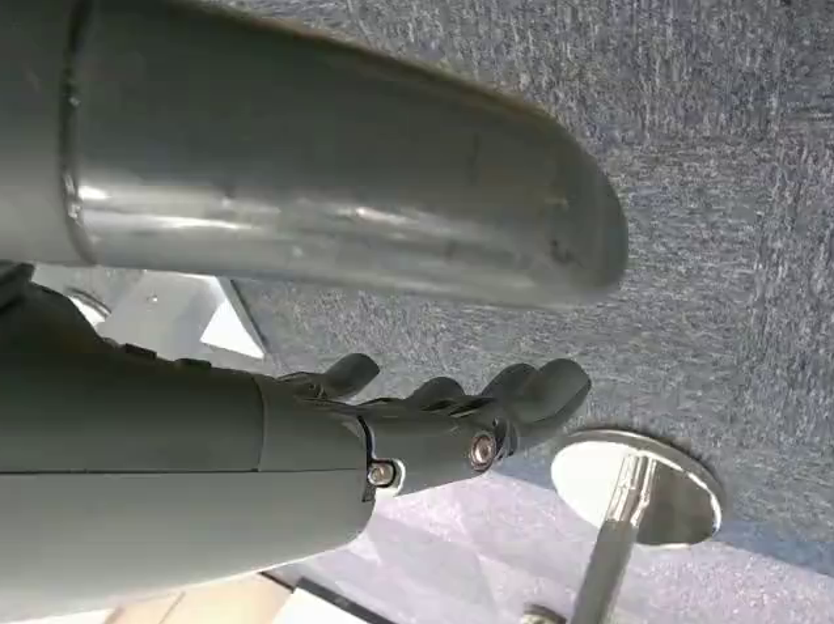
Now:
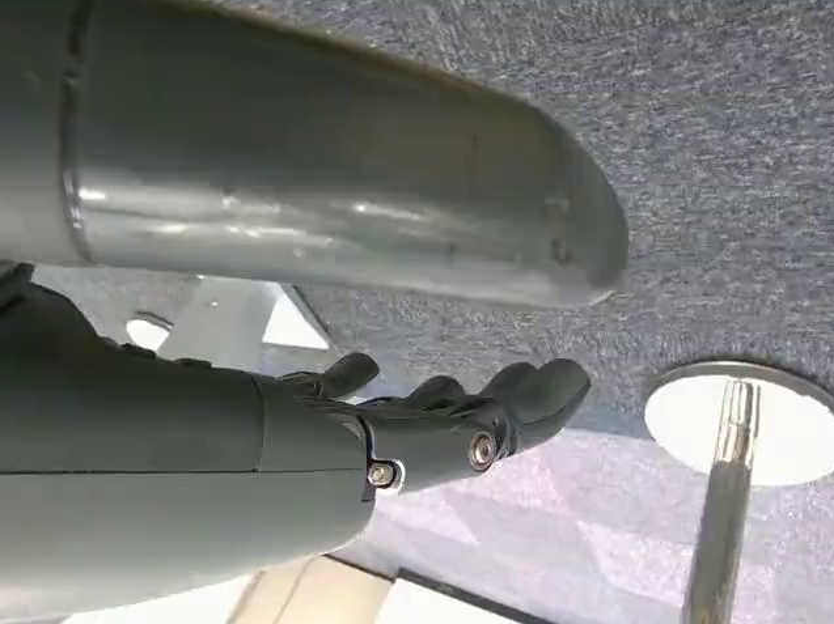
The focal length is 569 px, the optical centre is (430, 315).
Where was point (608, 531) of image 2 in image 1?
[505, 568]
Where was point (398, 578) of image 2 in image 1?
[298, 588]
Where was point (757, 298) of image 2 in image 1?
[660, 382]
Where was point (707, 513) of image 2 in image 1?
[591, 568]
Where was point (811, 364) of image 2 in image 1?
[698, 445]
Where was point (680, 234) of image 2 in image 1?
[601, 316]
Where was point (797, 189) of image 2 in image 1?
[702, 297]
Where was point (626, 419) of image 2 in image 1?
[534, 469]
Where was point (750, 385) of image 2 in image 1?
[646, 456]
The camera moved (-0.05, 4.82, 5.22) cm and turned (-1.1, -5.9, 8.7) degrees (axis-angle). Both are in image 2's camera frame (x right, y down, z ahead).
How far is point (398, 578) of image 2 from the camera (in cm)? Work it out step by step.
Match in image 1: (298, 588)
Lens distortion: small
Corrected for the turn = (298, 588) rotated by (1.1, 5.9, -8.7) degrees = (400, 583)
Disparity in y = 583 − 578 = 5 px, too small to triangulate
Estimated depth ≈ 274.0 cm
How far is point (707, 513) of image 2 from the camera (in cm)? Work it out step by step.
Match in image 1: (591, 568)
Lens distortion: small
Corrected for the turn = (591, 568) rotated by (1.1, 5.9, -8.7) degrees = (692, 532)
Disparity in y = 532 − 513 = 19 px
Pixels from centre = 532 − 315 = 217 px
Depth = (focal length × move down − pixels from centre × move ahead) ÷ disparity = (569 × 4.82 − 217 × 5.22) ÷ 19 = (2742.58 − 1132.74) ÷ 19 = 1609.84 ÷ 19 = 84.7 cm
